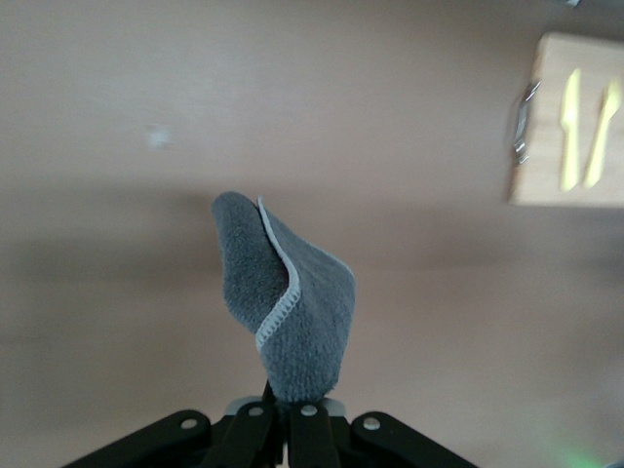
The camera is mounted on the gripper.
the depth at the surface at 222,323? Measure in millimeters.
502mm or so.
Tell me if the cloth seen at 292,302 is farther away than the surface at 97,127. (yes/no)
no
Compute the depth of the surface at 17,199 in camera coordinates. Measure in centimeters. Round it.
About 40cm from the camera.
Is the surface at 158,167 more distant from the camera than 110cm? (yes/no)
no
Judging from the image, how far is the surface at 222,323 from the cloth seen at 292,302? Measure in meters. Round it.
Close to 0.39m.
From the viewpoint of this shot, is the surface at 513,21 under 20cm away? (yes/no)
no
